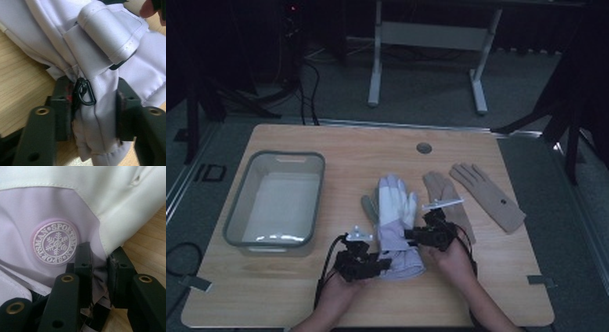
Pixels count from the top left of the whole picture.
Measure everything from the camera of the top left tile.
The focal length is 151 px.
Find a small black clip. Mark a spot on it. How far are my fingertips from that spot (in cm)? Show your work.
Where the fingertips would meet: at (88, 93), depth ≈ 11.4 cm
Small black clip: at (84, 93), depth ≈ 8.7 cm
Ahead = object depth − fingertip depth = 8.7 − 11.4 = -2.7 cm
Right of the fingertips ≈ -0.4 cm
Down from the fingertips ≈ -0.2 cm
Straight-line distance = √(ahead² + right² + down²) = √((-2.7)² + (-0.4)² + (-0.2)²) = 2.7 cm
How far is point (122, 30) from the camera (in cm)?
7.2
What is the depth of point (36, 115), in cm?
6.7
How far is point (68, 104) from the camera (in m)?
0.077
